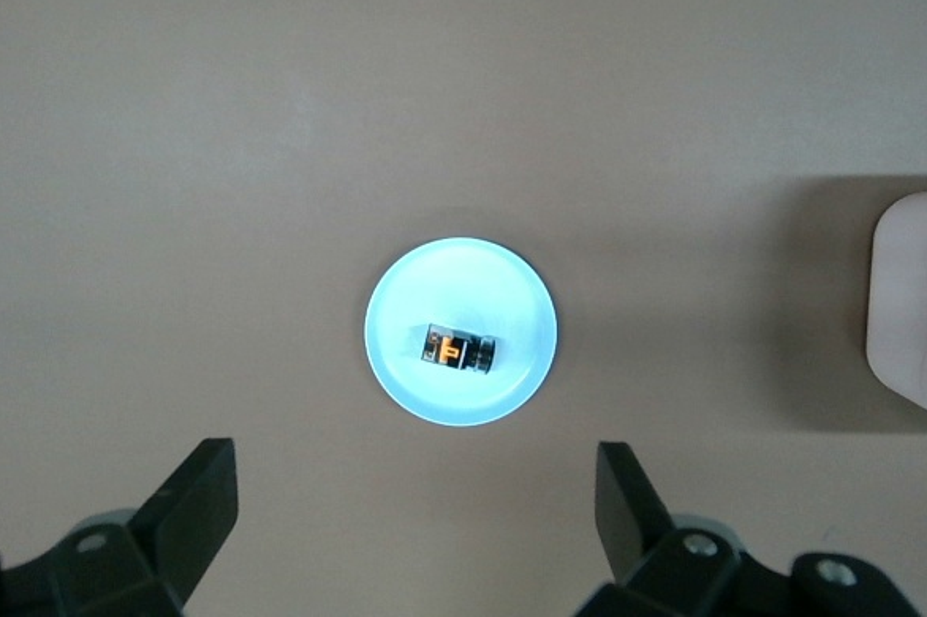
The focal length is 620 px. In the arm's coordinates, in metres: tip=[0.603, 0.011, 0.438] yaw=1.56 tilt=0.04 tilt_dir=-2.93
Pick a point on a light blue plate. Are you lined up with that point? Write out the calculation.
Light blue plate: pixel (461, 283)
Going straight down, the gripper lands at: (448, 284)
Offset right in the picture ≈ 0.012 m
Offset up in the picture ≈ -0.001 m
Picture right, in the arm's axes = (cos(yaw), sin(yaw)) = (cos(1.56), sin(1.56)) = (0.011, 1.000)
Picture up, in the arm's axes = (-sin(yaw), cos(yaw)) = (-1.000, 0.011)
Move = offset right × picture right + offset up × picture up = 0.012 × (0.011, 1.000) + (-0.001) × (-1.000, 0.011) = (0.001, 0.012) m
Target = tip + move = (0.603, 0.011) + (0.001, 0.012) = (0.604, 0.023) m
Distance to move = √(0.001² + 0.012²) = 0.012 m
Lined up (within 0.02 m)? 0.012 < 0.02, so yes
